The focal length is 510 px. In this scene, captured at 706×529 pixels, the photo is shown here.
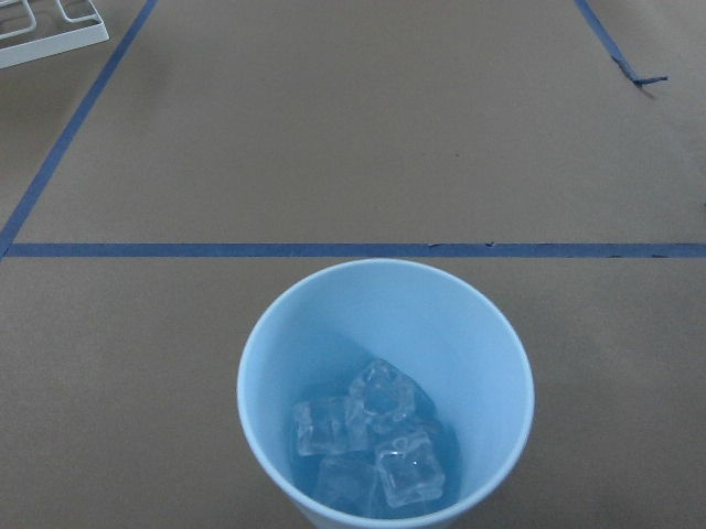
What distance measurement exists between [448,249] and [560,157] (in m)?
0.112

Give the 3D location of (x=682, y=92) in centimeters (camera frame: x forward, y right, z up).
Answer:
(37.3, 24.0, 12.8)

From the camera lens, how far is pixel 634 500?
7.61 inches

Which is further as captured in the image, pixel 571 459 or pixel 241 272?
pixel 241 272

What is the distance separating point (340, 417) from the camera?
0.177m

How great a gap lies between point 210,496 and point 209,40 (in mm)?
367

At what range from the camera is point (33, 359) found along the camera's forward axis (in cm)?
23.5

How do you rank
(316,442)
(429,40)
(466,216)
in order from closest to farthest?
(316,442) → (466,216) → (429,40)

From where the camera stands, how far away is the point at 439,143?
1.098ft

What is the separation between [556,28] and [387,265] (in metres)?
0.379

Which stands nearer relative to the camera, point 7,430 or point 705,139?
point 7,430

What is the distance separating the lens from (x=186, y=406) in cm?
22.0

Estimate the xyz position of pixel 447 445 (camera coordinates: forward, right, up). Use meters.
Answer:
(0.178, 0.032, -0.062)

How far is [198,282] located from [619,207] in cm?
23.9

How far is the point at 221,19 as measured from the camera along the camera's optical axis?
1.476 feet

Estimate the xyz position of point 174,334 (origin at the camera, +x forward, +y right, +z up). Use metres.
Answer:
(0.244, -0.085, -0.032)

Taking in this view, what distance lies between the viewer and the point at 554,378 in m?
0.227

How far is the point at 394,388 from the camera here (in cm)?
18.5

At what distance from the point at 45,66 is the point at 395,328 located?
1.264 ft

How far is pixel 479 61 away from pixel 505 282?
22.1 centimetres

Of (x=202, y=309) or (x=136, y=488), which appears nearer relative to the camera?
(x=136, y=488)

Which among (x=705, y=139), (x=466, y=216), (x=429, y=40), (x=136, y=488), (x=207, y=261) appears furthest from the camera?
(x=429, y=40)

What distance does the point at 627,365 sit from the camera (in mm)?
230
